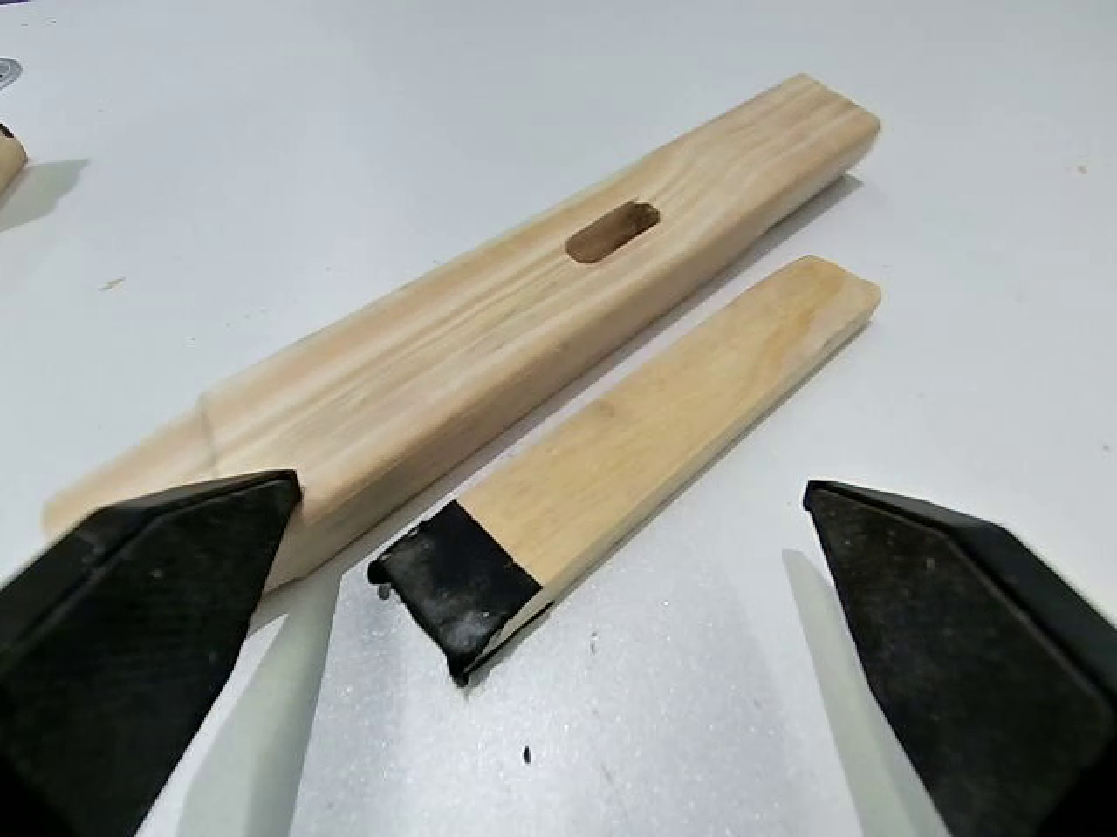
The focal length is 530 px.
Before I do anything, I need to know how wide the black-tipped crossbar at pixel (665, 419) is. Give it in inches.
1.1in

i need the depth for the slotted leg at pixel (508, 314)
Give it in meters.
0.131m

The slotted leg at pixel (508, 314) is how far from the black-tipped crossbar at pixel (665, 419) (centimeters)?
4.6cm

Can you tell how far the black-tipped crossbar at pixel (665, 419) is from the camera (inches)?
4.9in

